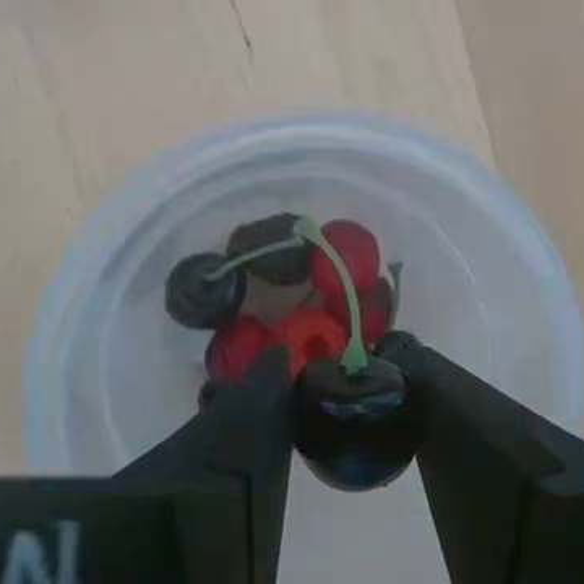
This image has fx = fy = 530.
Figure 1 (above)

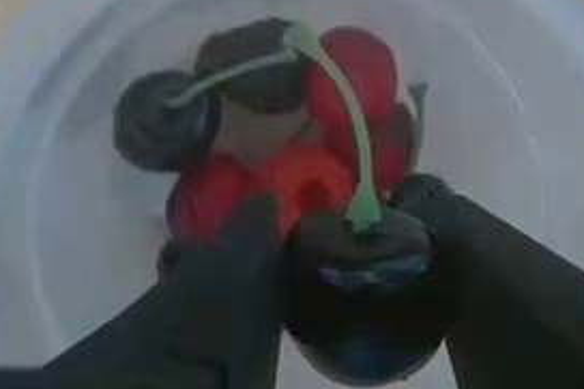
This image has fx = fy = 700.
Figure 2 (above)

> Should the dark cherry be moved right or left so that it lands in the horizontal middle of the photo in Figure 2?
right
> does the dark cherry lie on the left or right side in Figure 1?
left
